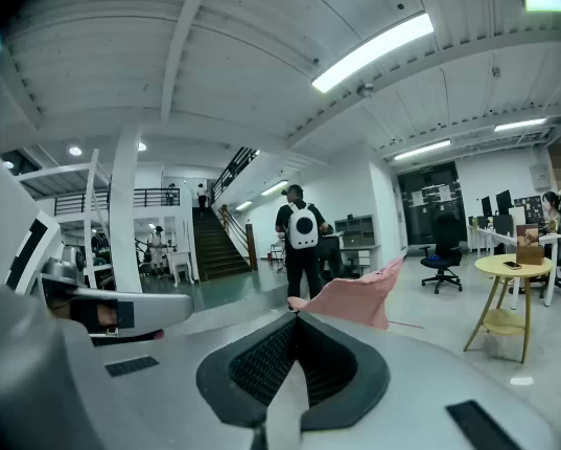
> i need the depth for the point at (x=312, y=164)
The depth is 3.89 metres.
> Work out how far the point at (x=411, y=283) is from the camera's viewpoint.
Roughly 2.04 metres from the viewpoint.
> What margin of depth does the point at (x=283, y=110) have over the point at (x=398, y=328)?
by 0.89 metres
